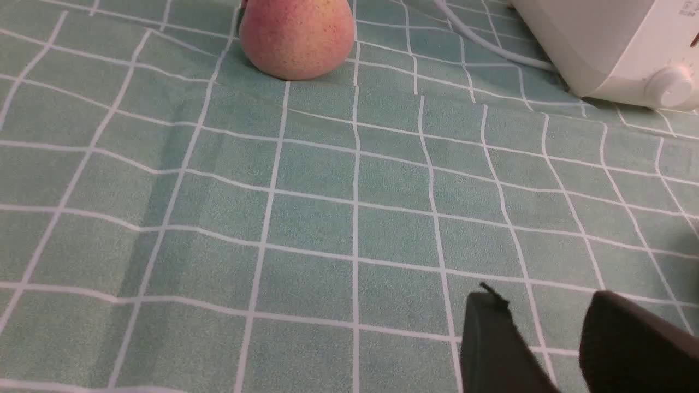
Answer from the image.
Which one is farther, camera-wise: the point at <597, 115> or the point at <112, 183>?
Of the pair the point at <597, 115> and the point at <112, 183>, the one farther out is the point at <597, 115>.
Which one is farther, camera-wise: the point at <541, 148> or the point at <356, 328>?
Of the pair the point at <541, 148> and the point at <356, 328>, the one farther out is the point at <541, 148>.
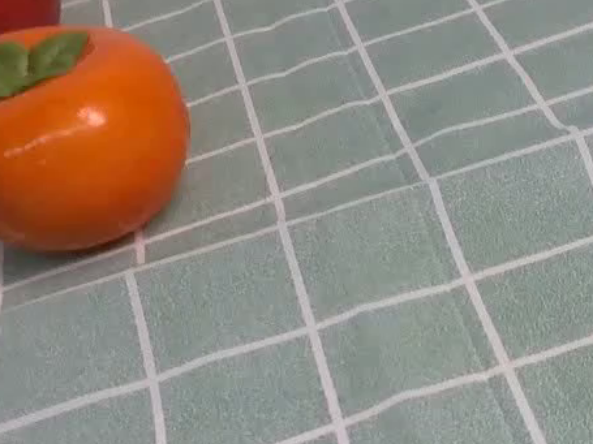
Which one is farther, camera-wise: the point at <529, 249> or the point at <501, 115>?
Of the pair the point at <529, 249> and the point at <501, 115>, the one farther out is the point at <501, 115>.
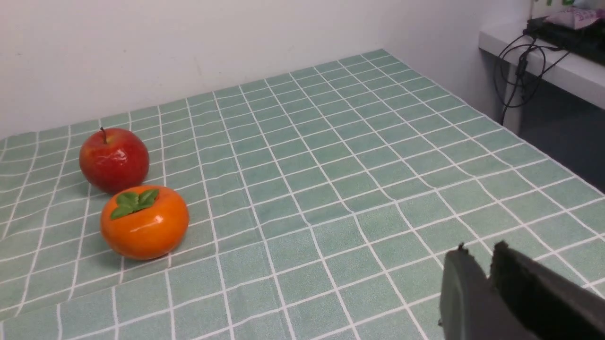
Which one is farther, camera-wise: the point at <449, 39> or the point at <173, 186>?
Of the pair the point at <449, 39> and the point at <173, 186>, the one farther out is the point at <449, 39>.
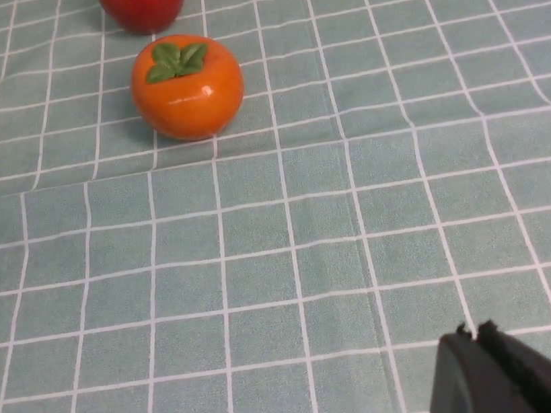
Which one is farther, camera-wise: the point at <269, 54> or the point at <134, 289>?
Of the pair the point at <269, 54> and the point at <134, 289>, the one farther out is the point at <269, 54>.
